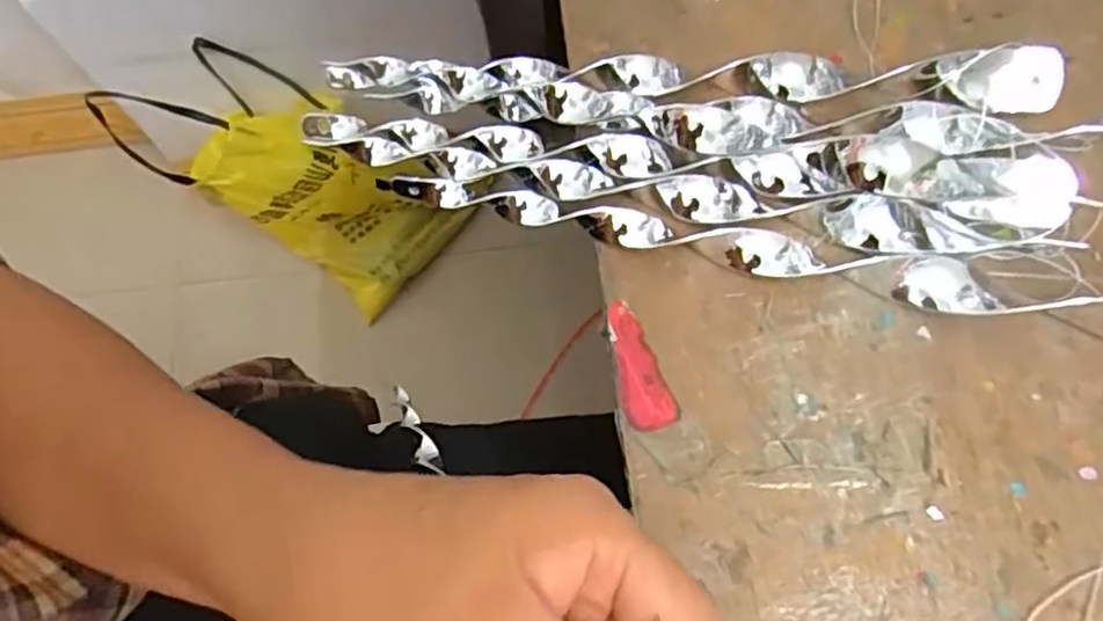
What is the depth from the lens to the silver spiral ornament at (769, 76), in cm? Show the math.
Edge pixels: (327, 80), (1063, 80)
True size across the view ≈ 29.6 cm
Size in pixels = 1063 - 327 = 736 px
Focal length ≈ 750 px
Distance = focal length * true size / size in pixels = 750 * 29.6 / 736 = 30.2 cm
